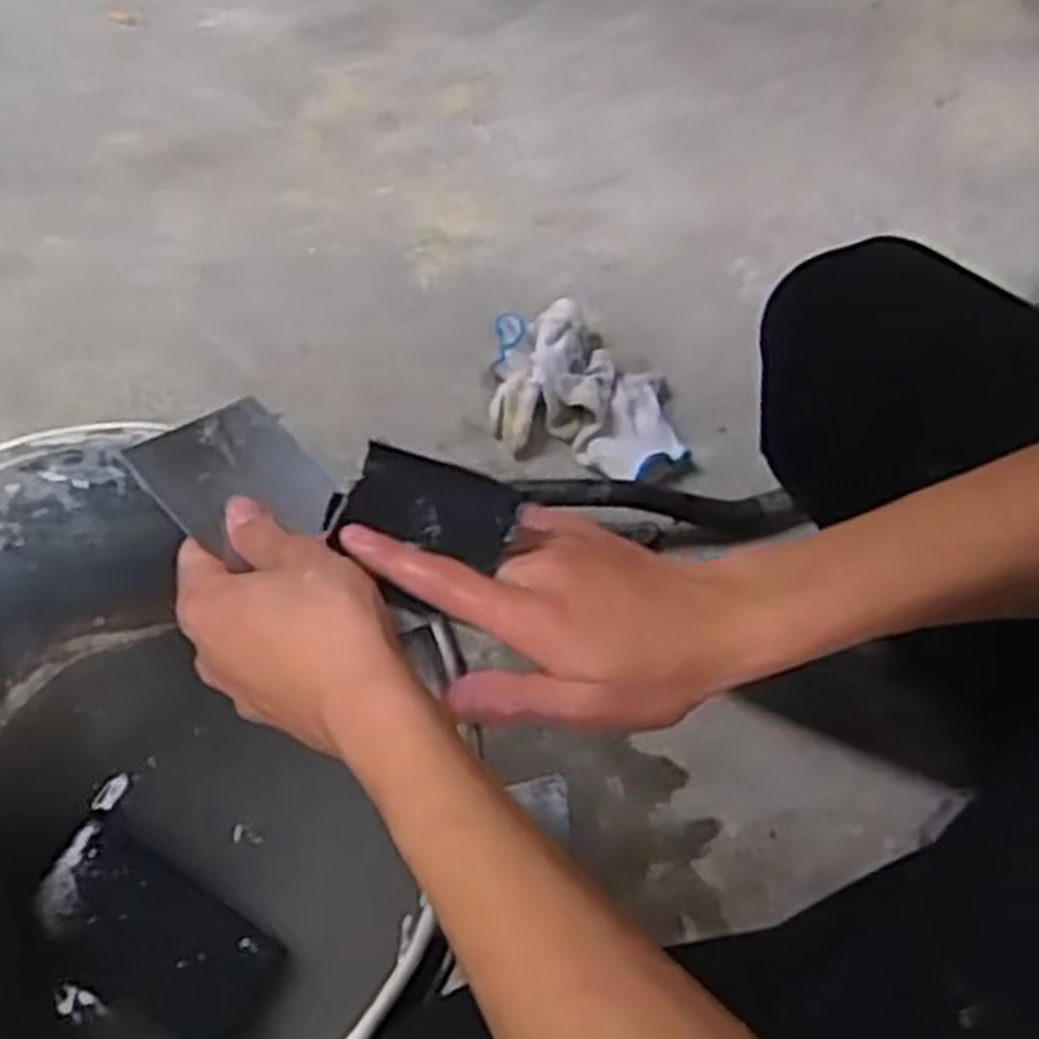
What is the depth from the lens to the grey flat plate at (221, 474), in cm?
47.5
